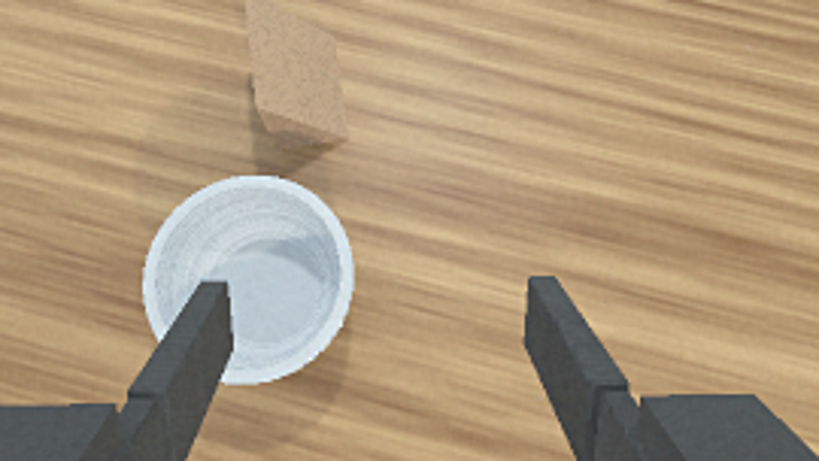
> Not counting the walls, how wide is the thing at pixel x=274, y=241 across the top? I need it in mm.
72 millimeters.
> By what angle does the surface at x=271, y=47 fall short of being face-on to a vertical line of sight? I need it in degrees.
53 degrees.
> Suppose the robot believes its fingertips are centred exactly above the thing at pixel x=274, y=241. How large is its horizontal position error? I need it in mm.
61 millimeters.
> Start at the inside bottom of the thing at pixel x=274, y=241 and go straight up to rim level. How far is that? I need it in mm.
36 millimeters.
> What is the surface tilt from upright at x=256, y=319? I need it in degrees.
90 degrees.
